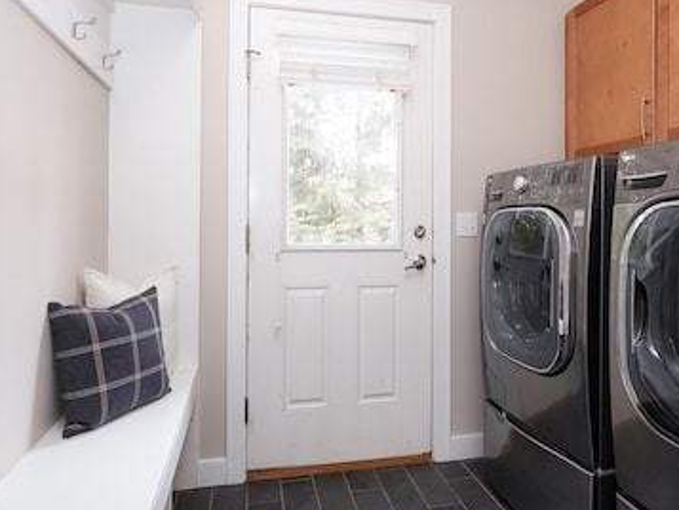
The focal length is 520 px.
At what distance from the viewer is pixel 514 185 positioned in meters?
1.96

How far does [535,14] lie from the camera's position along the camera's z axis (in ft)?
8.02

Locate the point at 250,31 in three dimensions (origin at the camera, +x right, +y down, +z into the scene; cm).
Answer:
(-37, -96, 226)

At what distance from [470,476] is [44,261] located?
187cm

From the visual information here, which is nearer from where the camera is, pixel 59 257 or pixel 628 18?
pixel 59 257

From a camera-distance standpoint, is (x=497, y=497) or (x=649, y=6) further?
(x=497, y=497)

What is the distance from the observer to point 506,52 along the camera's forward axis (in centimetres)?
243

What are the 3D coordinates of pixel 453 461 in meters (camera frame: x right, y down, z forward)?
(0.55, 0.97, 2.46)

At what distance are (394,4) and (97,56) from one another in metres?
1.25

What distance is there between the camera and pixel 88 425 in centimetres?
151

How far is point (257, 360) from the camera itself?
7.71ft

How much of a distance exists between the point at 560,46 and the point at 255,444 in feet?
7.69

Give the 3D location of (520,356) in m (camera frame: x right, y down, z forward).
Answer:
(0.68, 0.38, 1.91)

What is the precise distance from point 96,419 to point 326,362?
3.51ft

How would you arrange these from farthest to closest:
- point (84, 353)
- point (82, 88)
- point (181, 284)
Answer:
point (181, 284)
point (82, 88)
point (84, 353)

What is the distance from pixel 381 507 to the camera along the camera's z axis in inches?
82.4

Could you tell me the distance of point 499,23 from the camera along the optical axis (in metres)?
2.42

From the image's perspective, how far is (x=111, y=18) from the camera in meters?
2.15

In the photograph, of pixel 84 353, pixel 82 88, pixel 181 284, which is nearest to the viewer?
pixel 84 353

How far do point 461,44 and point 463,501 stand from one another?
201 cm

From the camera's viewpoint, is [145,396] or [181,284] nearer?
[145,396]

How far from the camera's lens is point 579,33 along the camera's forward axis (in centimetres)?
226

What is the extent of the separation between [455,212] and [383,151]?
0.44m
